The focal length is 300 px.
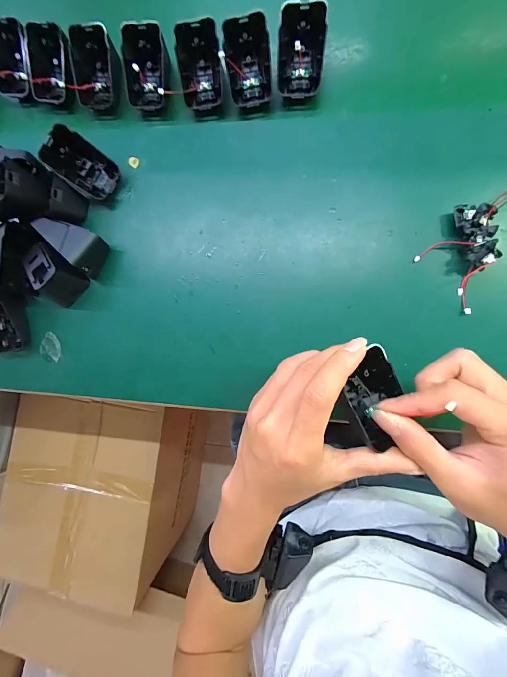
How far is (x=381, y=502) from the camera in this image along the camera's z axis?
0.344 metres

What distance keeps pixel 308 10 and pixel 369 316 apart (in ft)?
0.938

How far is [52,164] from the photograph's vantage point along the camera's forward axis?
0.299m

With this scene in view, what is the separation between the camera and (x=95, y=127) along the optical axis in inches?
13.75

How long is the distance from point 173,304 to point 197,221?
90mm

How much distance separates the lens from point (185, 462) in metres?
0.809

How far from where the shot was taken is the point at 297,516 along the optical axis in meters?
0.379

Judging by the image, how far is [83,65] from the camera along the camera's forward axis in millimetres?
318

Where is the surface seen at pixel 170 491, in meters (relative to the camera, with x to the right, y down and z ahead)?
(-0.216, 0.396, 0.773)

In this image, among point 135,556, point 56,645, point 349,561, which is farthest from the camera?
point 56,645

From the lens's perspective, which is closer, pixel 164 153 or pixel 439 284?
pixel 439 284

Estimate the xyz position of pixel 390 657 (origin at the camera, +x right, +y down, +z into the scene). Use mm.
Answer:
(111, 258, 242)

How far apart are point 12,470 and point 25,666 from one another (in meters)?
0.555

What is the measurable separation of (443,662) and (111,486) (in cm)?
63.1

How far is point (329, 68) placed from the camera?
0.305 m

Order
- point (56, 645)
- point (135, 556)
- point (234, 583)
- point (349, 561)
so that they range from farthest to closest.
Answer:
1. point (56, 645)
2. point (135, 556)
3. point (349, 561)
4. point (234, 583)

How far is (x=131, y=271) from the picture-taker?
323 millimetres

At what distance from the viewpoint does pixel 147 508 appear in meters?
0.642

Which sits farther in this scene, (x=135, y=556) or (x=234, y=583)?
(x=135, y=556)

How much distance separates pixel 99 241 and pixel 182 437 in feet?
2.036

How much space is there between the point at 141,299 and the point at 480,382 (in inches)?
11.89

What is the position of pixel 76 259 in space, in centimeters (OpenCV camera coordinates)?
(-17.0, -7.6, 28.7)
